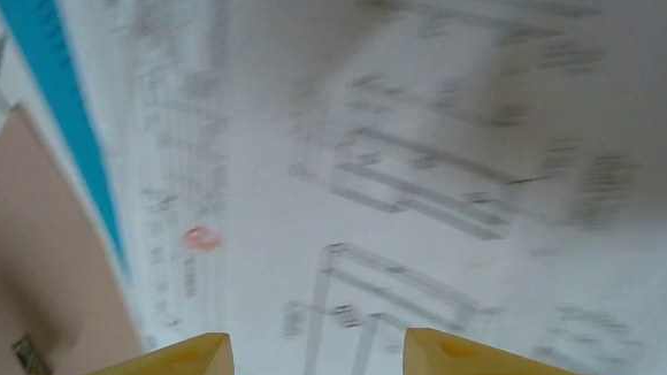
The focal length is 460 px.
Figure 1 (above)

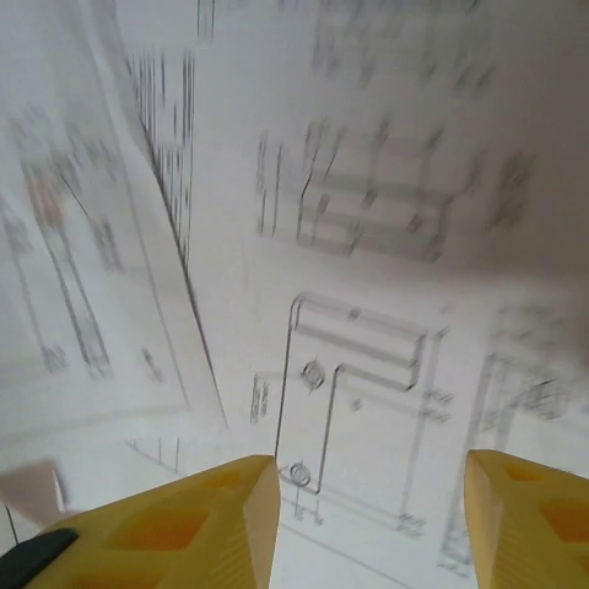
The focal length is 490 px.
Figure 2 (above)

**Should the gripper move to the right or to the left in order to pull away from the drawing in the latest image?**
left

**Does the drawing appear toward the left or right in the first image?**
right

